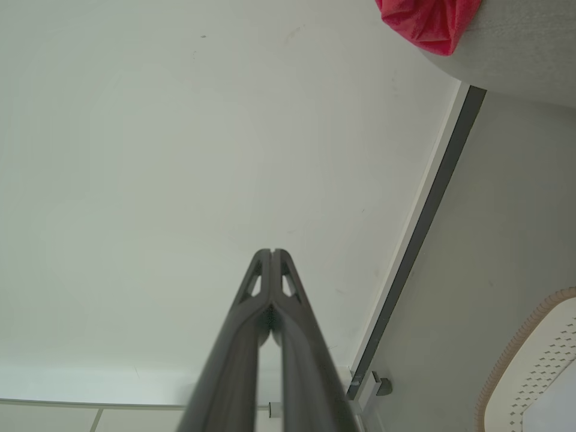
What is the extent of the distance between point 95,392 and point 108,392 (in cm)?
4.0

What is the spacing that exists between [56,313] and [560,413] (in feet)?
3.76

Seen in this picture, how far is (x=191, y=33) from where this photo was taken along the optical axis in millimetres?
553

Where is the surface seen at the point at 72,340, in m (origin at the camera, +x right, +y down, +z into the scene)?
(-0.691, 0.397, 0.871)

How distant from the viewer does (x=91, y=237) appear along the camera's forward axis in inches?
28.28

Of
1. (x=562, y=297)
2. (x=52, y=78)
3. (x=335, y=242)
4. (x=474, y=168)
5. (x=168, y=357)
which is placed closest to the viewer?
(x=562, y=297)

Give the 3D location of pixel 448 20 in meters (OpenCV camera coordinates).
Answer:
(0.130, -0.159, 0.251)

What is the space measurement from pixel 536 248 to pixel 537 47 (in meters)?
0.43

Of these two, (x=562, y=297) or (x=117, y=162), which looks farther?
(x=117, y=162)

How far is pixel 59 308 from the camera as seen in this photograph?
806mm

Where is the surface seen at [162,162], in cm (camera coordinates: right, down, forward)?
(-28.2, -12.0, 65.6)

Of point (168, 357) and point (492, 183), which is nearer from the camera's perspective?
point (492, 183)

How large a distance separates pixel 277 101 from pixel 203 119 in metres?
0.16

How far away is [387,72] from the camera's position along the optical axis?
24.52 inches

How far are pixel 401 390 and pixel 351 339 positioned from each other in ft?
0.70

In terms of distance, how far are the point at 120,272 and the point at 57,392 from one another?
625 millimetres

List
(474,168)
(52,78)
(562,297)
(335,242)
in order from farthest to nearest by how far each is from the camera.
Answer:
(335,242)
(474,168)
(52,78)
(562,297)

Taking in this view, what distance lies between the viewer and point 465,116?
2.199 feet

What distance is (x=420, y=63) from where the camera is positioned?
61.9 centimetres

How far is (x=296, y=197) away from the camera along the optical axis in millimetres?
730

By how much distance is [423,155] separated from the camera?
0.72 metres

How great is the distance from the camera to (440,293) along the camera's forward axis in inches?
29.32

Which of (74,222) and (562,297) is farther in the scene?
(74,222)
